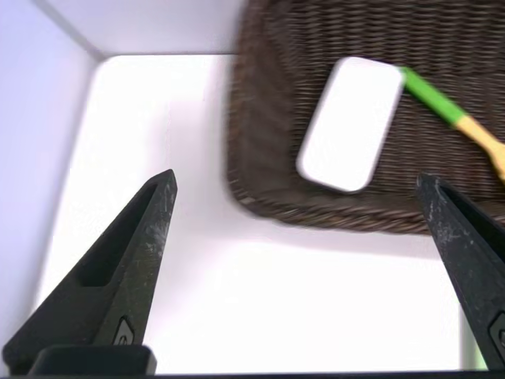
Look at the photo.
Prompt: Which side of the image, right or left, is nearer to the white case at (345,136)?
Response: Right.

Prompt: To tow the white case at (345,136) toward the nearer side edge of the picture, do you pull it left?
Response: No.

